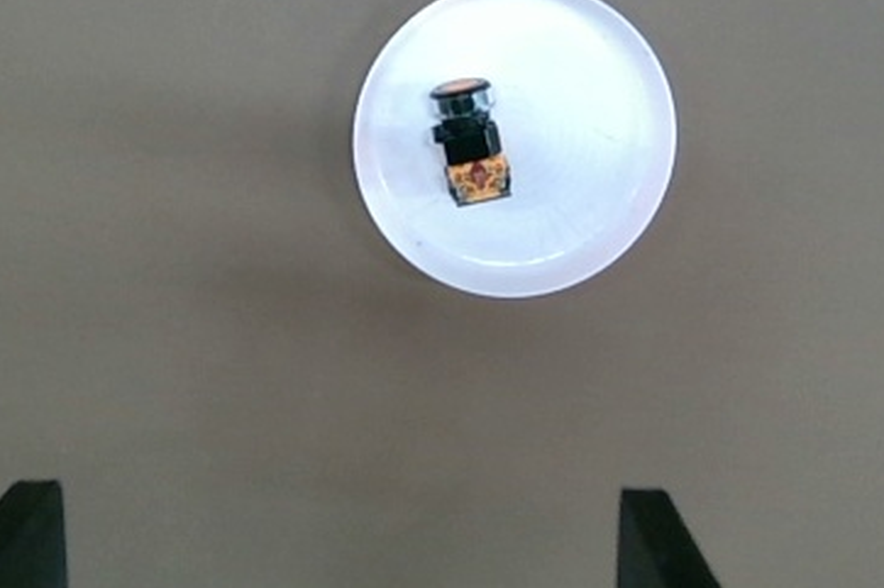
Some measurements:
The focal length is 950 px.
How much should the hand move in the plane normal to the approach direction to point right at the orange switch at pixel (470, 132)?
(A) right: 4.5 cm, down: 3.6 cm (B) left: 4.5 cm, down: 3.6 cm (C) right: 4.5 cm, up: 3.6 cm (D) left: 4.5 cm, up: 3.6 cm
(C)
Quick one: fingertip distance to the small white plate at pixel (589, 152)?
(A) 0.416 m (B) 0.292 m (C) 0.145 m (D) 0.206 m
(A)
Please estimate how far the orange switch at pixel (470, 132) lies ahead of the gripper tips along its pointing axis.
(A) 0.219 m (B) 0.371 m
(B)
